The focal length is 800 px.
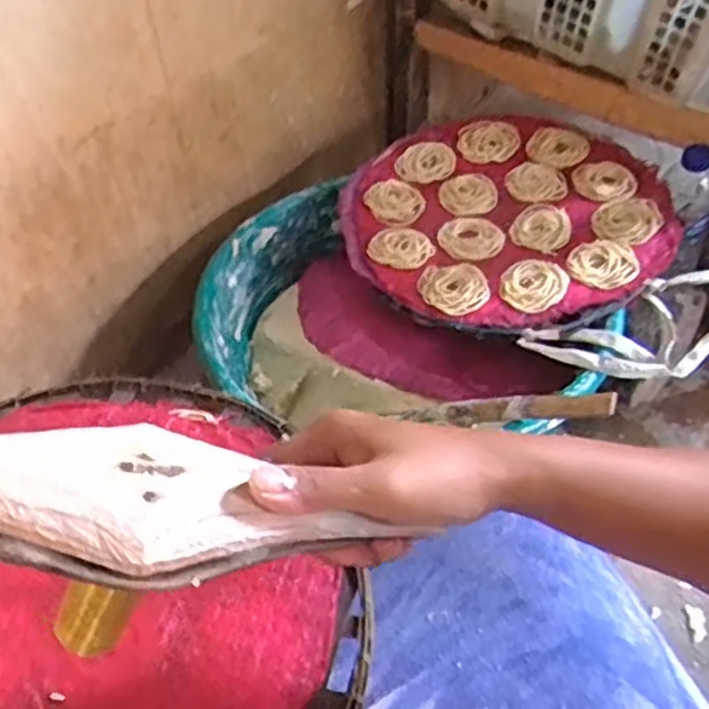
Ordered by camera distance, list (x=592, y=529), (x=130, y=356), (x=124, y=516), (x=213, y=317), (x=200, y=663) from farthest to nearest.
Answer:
(x=130, y=356), (x=213, y=317), (x=200, y=663), (x=592, y=529), (x=124, y=516)

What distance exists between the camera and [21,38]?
71.5cm

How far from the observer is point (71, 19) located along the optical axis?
744mm

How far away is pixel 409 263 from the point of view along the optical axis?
86.4 centimetres

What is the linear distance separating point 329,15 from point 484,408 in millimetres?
561

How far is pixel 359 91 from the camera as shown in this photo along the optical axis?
1144 millimetres

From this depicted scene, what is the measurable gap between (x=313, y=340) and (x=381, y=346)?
3.51 inches

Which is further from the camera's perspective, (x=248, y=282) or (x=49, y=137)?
(x=248, y=282)

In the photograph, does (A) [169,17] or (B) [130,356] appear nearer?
(A) [169,17]

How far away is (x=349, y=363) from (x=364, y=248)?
129mm

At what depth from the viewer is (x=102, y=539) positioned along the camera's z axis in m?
0.311

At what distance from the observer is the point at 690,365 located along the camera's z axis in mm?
798

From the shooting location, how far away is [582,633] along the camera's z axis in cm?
53.4

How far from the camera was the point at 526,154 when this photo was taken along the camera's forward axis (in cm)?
100.5

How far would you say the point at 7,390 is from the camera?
2.819 ft

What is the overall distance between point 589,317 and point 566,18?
0.349 meters

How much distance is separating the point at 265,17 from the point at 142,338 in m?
0.405

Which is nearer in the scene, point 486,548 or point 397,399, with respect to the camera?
point 486,548

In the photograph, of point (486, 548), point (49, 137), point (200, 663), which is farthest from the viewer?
point (49, 137)

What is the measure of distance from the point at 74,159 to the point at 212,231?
0.222 meters

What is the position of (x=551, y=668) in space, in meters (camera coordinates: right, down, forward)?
(0.128, 0.205, 0.520)

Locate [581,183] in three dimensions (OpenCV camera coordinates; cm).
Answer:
(26.6, -20.1, 94.5)

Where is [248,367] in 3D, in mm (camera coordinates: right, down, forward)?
(-127, 15, 955)
